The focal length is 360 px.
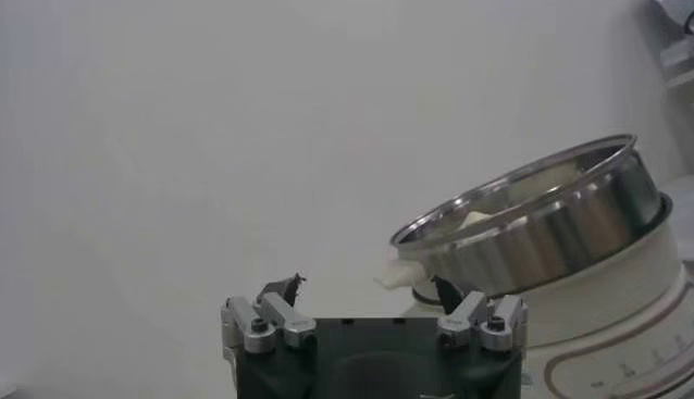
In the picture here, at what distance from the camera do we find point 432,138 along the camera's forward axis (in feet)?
2.499

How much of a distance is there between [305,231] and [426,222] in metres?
0.257

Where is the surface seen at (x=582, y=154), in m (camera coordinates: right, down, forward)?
(0.305, -0.058, 0.462)

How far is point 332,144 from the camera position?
71.3 centimetres

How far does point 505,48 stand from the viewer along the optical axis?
2.689 feet

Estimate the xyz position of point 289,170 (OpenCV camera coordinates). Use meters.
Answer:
(-0.110, -0.056, 0.690)

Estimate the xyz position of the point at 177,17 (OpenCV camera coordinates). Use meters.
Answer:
(-0.316, -0.338, 0.669)

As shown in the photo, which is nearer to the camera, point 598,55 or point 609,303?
point 609,303

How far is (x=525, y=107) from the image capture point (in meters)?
0.814

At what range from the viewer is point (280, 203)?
2.234 feet

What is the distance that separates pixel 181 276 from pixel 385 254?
0.383 metres

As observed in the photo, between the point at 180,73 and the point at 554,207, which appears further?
the point at 180,73

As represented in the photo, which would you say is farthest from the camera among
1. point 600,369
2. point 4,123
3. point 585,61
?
point 585,61

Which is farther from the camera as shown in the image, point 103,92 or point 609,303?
point 103,92

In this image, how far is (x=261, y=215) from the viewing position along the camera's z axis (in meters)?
0.672

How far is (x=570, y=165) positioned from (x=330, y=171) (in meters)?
0.404

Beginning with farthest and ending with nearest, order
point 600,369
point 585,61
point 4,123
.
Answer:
point 585,61
point 4,123
point 600,369

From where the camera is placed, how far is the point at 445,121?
77.1 centimetres

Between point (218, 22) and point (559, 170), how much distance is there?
644 mm

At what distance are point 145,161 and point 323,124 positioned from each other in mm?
332

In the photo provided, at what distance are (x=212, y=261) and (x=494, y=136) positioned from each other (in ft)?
2.093

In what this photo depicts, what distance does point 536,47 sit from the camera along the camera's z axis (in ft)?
2.745

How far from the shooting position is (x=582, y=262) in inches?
11.51
